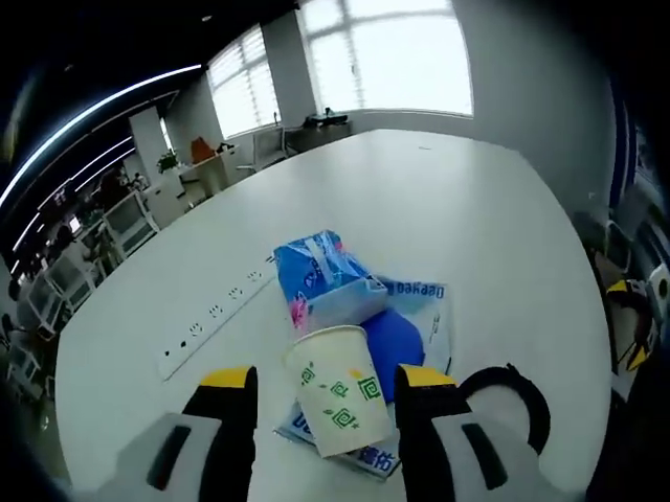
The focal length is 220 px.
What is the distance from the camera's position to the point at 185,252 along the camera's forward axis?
46.5 cm

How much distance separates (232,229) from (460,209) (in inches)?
20.92

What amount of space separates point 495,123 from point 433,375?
2.257 meters

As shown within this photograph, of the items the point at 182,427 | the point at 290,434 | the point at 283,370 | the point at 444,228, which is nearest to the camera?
the point at 182,427

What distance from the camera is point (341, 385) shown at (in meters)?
0.127

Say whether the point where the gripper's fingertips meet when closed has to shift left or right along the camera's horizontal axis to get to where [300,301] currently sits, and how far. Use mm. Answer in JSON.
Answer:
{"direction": "left", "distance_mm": 28}

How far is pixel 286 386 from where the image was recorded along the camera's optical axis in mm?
204

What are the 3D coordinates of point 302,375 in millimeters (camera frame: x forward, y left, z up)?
(137, 20, -76)

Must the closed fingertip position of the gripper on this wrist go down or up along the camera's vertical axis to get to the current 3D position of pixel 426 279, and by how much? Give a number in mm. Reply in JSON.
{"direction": "up", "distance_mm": 30}

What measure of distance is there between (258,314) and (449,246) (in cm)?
31.7

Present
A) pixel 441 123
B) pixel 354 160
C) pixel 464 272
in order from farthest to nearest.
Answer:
pixel 441 123 → pixel 354 160 → pixel 464 272

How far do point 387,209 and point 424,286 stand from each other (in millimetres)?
253

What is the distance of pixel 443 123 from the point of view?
163.8cm

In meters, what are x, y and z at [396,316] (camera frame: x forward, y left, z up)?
(0.228, -0.069, -0.055)

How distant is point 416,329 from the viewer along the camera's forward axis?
0.210 metres

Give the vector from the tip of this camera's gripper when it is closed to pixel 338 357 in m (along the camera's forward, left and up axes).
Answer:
(0.018, -0.007, -0.012)

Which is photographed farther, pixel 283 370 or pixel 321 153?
pixel 321 153

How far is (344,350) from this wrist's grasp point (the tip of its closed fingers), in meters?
0.027

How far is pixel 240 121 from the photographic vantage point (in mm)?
3585

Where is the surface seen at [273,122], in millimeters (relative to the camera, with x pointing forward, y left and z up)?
(3212, 1024, 2500)

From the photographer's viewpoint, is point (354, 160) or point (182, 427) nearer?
point (182, 427)

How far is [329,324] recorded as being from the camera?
8.38 inches

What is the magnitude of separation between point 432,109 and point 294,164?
178.6 centimetres

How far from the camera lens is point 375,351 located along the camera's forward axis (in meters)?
0.200

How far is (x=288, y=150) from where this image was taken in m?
2.527

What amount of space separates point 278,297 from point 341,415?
213 mm

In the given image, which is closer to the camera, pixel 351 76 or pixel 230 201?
pixel 230 201
